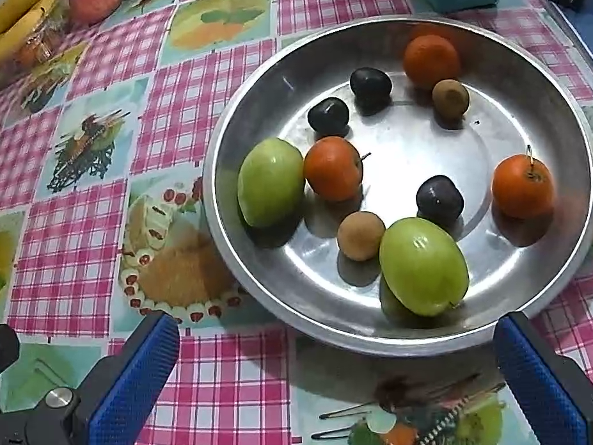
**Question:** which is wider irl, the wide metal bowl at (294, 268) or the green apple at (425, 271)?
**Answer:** the wide metal bowl

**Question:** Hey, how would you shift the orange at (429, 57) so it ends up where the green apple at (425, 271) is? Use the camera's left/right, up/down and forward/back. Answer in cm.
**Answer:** 2.3 cm to the left, 12.9 cm down, 7.3 cm back

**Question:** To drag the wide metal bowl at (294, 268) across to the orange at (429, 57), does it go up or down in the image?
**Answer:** up

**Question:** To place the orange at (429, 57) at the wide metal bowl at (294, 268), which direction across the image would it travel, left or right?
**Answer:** left

